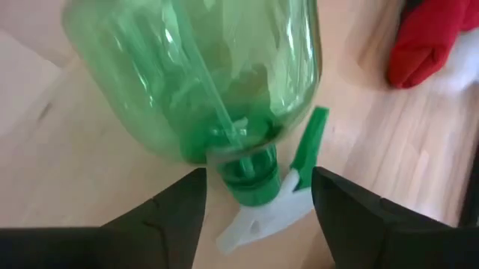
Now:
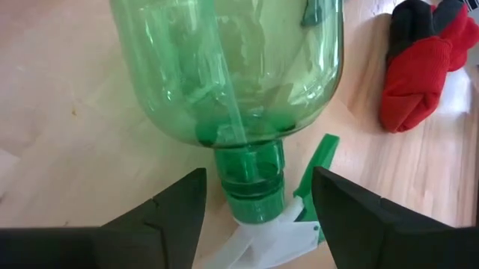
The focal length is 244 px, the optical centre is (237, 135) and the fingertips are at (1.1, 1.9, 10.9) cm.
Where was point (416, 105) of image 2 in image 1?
[424, 60]
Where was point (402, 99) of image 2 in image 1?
[410, 54]
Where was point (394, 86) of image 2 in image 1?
[404, 40]
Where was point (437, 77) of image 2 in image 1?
[448, 29]
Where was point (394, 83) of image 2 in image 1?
[404, 37]
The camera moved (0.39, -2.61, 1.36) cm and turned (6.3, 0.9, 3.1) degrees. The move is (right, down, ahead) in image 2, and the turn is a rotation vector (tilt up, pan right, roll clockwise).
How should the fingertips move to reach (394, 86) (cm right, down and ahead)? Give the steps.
Match in image 1: (404, 40)
Lens distortion: small
Corrected for the turn = (404, 40) rotated by (-6.3, -0.9, -3.1) degrees = (388, 62)
Disparity in y = 62 - 86 = -24 px
Pixels from centre = 62 - 135 = -73 px
Depth = (focal length × move down - pixels from centre × move ahead) / disparity = (244 × (-2.61) - (-73) × 1.36) / (-24) = (-636.84 - (-99.28)) / (-24) = -537.56 / (-24) = 22.4 cm
Right of the camera ≈ 14.6 cm
Down from the camera ≈ -4.6 cm
From the fingertips = (right, down, depth) - fingertips = (14.6, -4.6, 22.4) - (1.1, 1.9, 10.9) = (13.5, -6.5, 11.5) cm
Is that point where the fingertips would close? no
